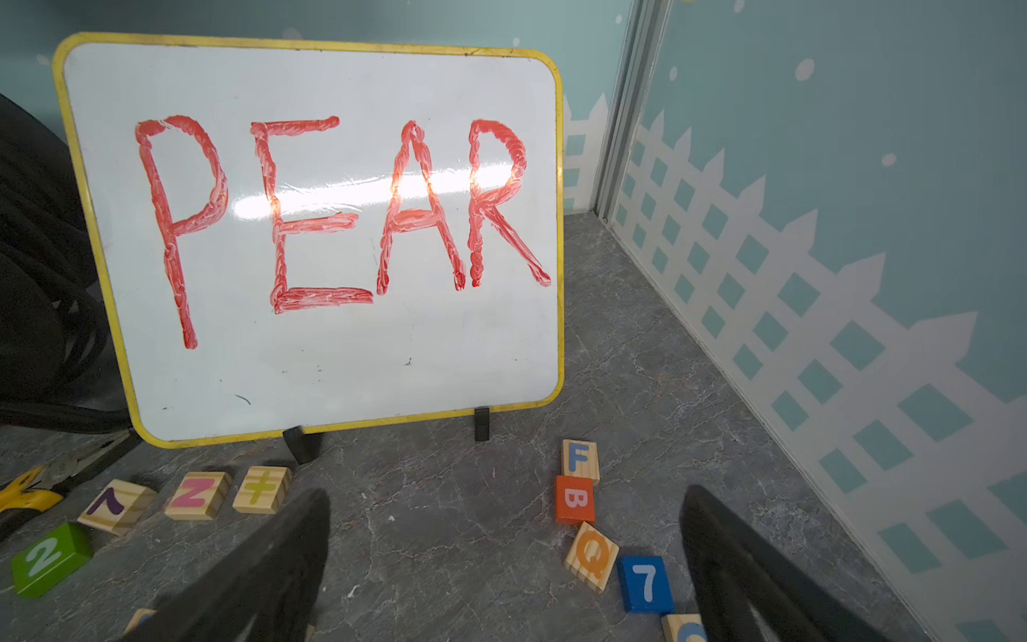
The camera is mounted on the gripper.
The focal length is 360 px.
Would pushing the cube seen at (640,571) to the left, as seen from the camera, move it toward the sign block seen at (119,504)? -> yes
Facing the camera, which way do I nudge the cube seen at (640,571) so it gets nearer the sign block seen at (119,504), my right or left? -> right
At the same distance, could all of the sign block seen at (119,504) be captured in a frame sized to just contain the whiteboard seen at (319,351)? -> yes
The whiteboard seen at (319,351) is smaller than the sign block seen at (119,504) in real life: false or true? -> false
